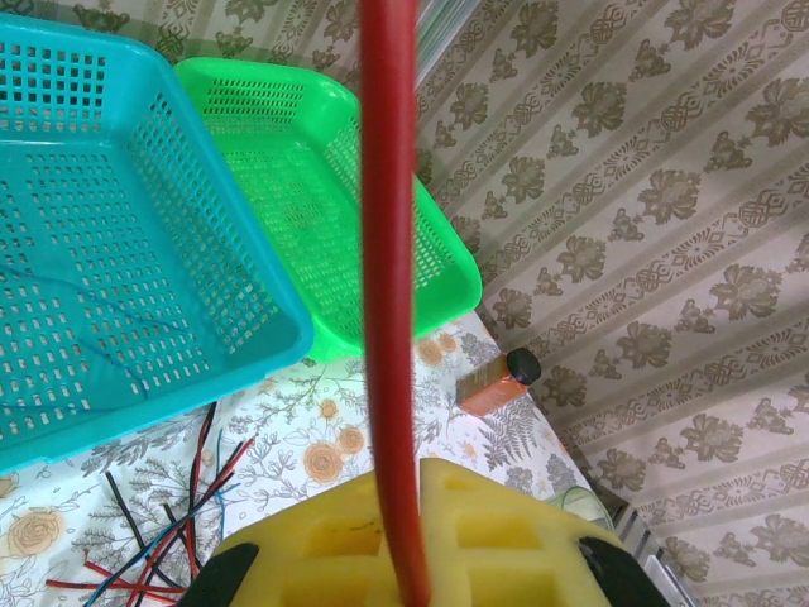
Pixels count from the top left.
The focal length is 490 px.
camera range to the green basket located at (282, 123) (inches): 26
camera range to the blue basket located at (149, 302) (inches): 18
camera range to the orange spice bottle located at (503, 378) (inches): 22
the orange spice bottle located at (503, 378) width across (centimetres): 5
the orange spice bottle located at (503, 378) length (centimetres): 11
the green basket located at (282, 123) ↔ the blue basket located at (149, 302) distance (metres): 0.33
